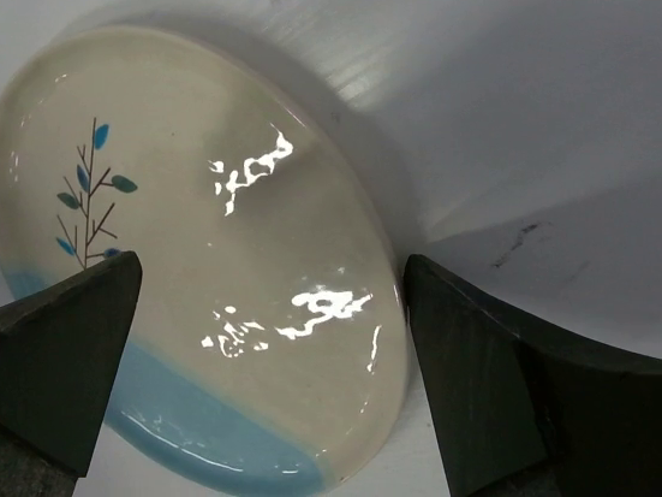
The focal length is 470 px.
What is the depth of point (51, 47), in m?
0.17
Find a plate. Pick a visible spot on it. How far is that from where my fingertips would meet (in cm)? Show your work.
Where the fingertips would meet: pixel (270, 264), depth ~ 14.9 cm
Plate: pixel (137, 141), depth ~ 16.8 cm
Ahead = object depth - fingertip depth = 16.8 - 14.9 = 1.9 cm
Right of the fingertips ~ -4.8 cm
Down from the fingertips ~ -4.1 cm
Straight-line distance = sqrt(ahead**2 + right**2 + down**2) = sqrt(1.9**2 + (-4.8)**2 + (-4.1)**2) = 6.6 cm
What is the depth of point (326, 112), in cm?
13.9
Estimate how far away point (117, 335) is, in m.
0.13
